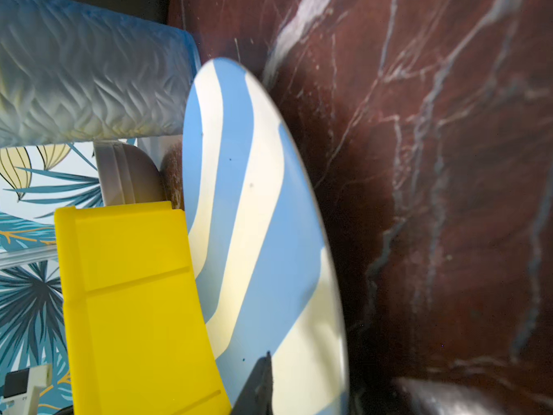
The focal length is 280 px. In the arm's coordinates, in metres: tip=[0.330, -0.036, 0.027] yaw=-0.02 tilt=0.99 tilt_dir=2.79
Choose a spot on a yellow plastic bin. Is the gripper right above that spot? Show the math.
Yellow plastic bin: pixel (151, 401)
Spot straight below the gripper: (338, 350)
Offset right in the picture ≈ -0.117 m
Offset up in the picture ≈ -0.081 m
Picture right, in the arm's axes = (cos(yaw), sin(yaw)) = (cos(-0.02), sin(-0.02)) = (1.000, -0.020)
Picture up, in the arm's axes = (-sin(yaw), cos(yaw)) = (0.020, 1.000)
Move = offset right · picture right + offset up · picture up = -0.117 · (1.000, -0.020) + (-0.081) · (0.020, 1.000) = (-0.119, -0.079) m
Target = tip + move = (0.330, -0.036) + (-0.119, -0.079) = (0.211, -0.115) m
Length of the move = √((-0.119)² + (-0.079)²) = 0.143 m
Lined up (within 0.02 m)? 0.143 ≥ 0.02, so no
